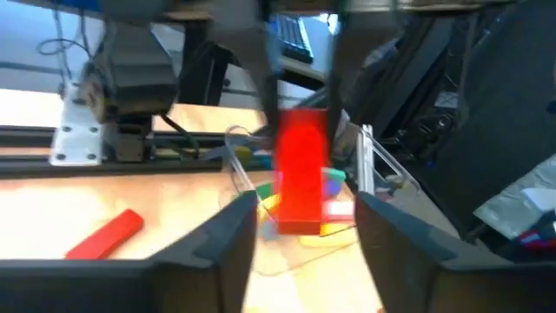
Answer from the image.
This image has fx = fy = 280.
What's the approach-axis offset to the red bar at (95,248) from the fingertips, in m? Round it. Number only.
0.14
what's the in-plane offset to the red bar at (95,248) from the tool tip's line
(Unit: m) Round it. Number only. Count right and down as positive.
(-0.20, +0.13)
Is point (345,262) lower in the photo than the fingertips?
yes
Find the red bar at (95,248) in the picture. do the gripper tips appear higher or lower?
higher
